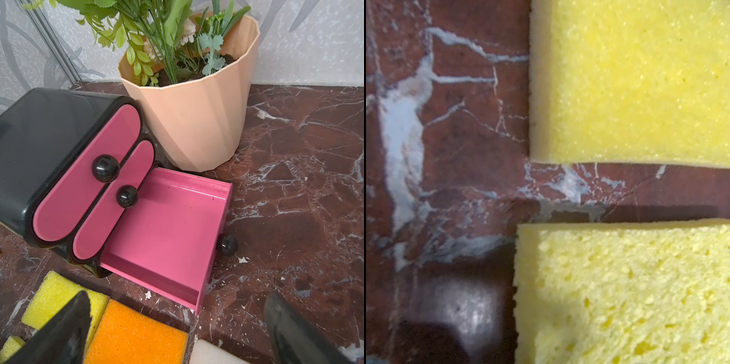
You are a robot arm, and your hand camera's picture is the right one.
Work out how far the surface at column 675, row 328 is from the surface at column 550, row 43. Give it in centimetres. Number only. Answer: 10.5
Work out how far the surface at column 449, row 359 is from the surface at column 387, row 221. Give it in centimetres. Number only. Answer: 4.4
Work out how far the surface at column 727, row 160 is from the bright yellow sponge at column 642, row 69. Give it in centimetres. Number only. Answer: 6.3
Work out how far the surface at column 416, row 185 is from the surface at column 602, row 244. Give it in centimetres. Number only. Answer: 5.8
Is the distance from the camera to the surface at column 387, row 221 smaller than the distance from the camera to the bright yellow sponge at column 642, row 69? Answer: Yes
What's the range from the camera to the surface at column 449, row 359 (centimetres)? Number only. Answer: 10.0
